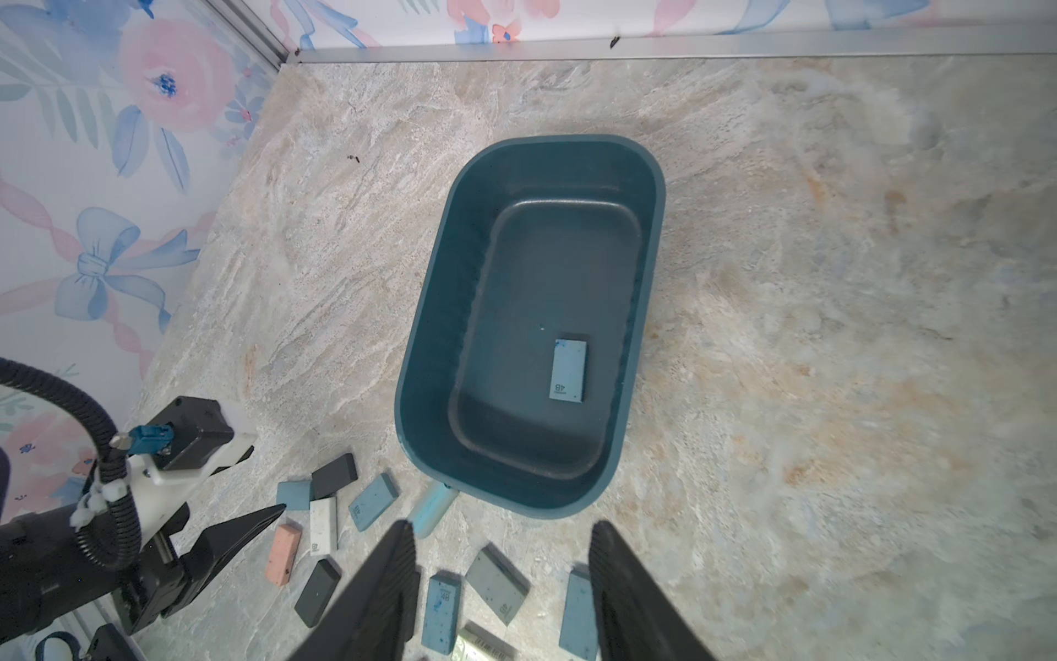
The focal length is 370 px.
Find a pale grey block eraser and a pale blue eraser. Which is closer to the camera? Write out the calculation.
Pale grey block eraser: pixel (570, 350), depth: about 28.9 cm
Pale blue eraser: pixel (380, 494), depth: about 32.8 cm
Comparison: 28.9 < 32.8
Answer: pale grey block eraser
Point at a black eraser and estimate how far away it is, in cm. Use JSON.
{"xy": [314, 600], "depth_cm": 32.8}
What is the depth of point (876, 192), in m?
0.252
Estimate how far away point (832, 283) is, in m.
0.249
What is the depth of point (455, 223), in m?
0.305
